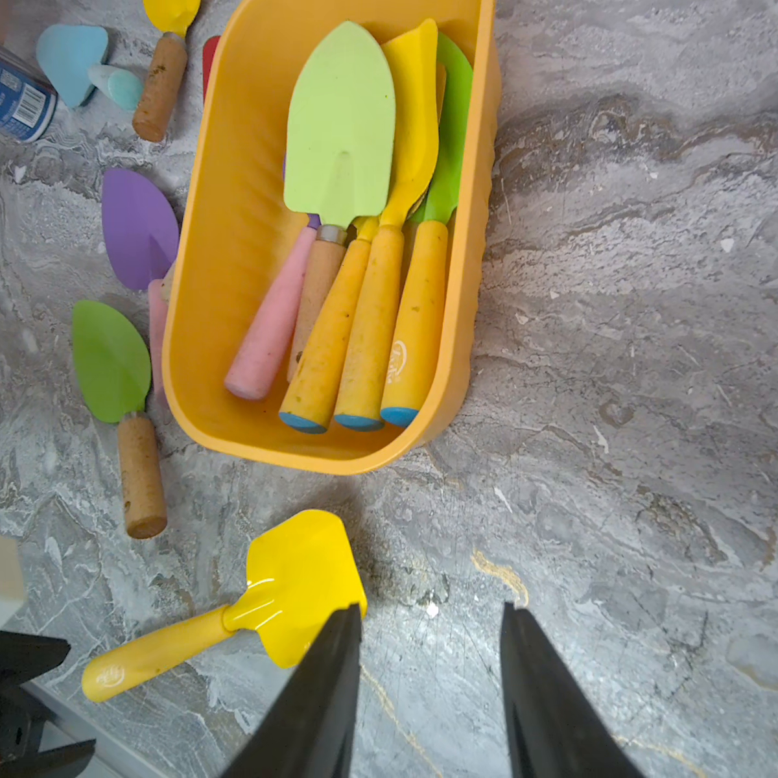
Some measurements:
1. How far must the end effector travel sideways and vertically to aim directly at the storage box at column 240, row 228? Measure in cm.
left by 11.7cm, up by 4.9cm
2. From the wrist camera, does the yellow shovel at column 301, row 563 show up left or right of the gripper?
left
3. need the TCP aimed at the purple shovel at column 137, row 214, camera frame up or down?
up
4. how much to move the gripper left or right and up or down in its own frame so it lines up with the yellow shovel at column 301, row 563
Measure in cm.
left by 7.8cm, down by 11.0cm
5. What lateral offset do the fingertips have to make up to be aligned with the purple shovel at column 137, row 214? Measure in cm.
left by 24.1cm
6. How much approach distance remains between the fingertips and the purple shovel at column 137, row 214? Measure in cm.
30.4cm
